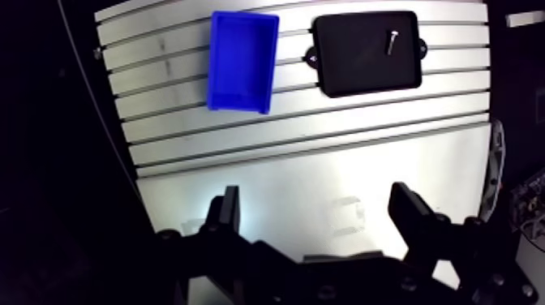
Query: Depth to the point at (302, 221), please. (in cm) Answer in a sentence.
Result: The point at (302, 221) lies at roughly 64.8 cm from the camera.
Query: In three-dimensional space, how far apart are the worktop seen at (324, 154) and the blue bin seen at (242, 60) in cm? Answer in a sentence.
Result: Between the worktop seen at (324, 154) and the blue bin seen at (242, 60), the distance is 23.6 cm.
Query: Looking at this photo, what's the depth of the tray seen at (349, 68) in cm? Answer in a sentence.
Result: Looking through the camera, the tray seen at (349, 68) is about 53.4 cm away.
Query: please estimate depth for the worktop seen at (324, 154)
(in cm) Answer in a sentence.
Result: Measured from the camera, the worktop seen at (324, 154) is 59.4 cm away.
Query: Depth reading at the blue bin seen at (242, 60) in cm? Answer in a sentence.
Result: The depth at the blue bin seen at (242, 60) is 53.0 cm.
